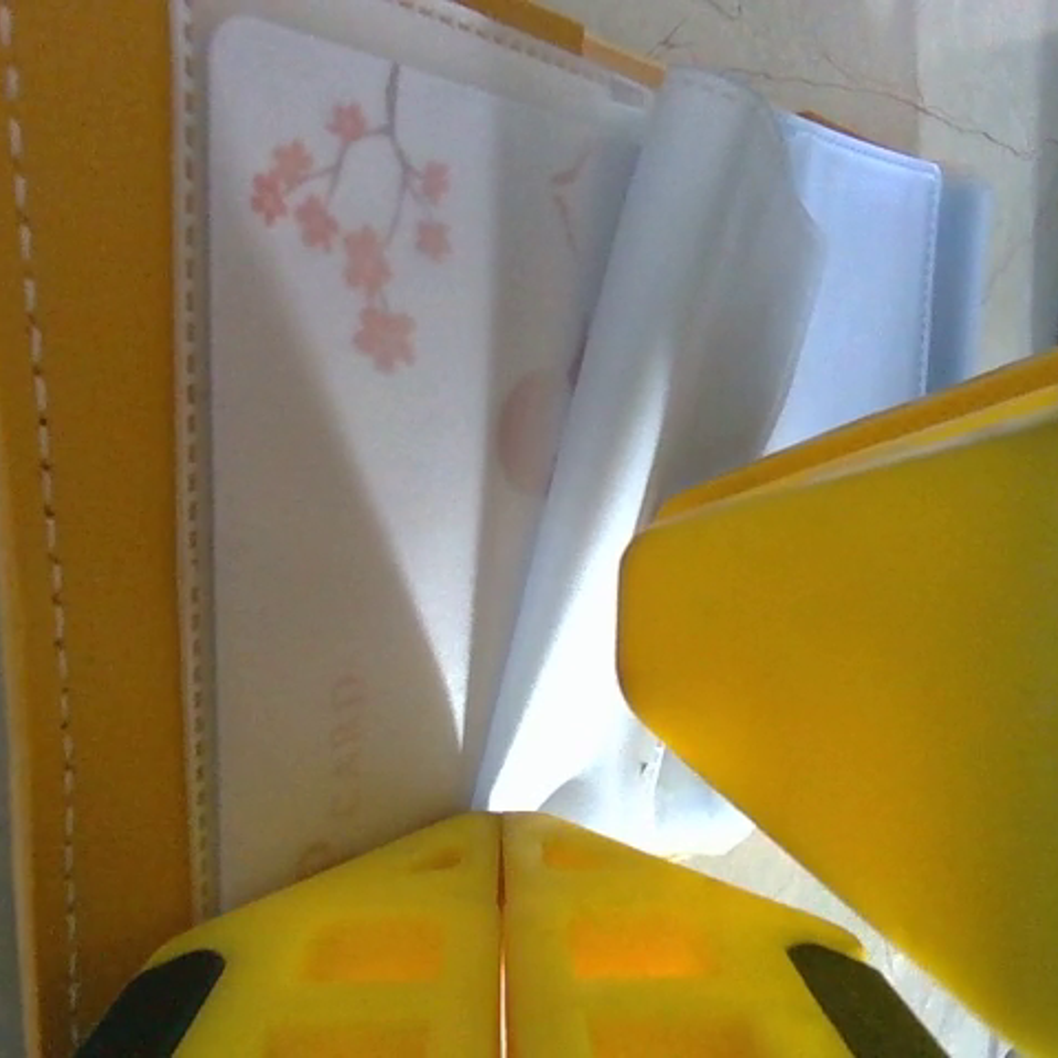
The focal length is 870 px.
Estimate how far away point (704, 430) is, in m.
0.10
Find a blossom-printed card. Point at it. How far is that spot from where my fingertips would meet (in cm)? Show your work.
Where the fingertips would meet: pixel (499, 859), depth ~ 9.3 cm
Blossom-printed card: pixel (408, 241), depth ~ 7.3 cm
Forward = object depth - fingertip depth = 7.3 - 9.3 = -2.0 cm
Right of the fingertips ~ -0.8 cm
Down from the fingertips ~ -6.0 cm
Total distance = sqrt(forward**2 + right**2 + down**2) = sqrt((-2.0)**2 + (-0.8)**2 + (-6.0)**2) = 6.4 cm
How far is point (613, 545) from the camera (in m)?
0.09
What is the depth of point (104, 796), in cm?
6.2
